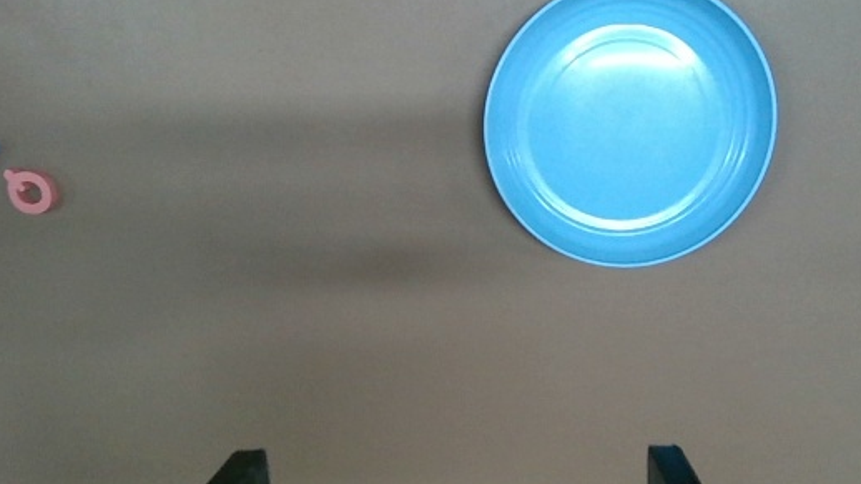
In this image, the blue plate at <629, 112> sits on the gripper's right.
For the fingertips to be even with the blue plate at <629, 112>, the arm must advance 30.2 cm.
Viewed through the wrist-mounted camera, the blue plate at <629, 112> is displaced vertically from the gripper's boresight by 10.3 cm up.
